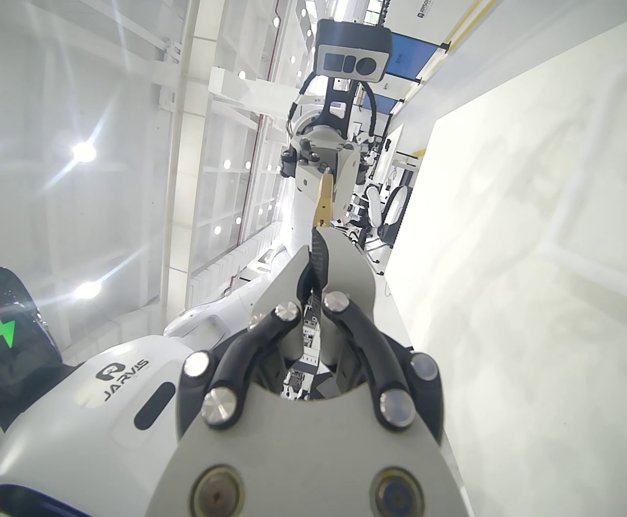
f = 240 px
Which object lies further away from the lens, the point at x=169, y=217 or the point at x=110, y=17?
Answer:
the point at x=169, y=217
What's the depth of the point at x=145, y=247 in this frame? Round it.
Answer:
roughly 3.6 m
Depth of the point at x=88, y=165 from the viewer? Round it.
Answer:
roughly 2.5 m
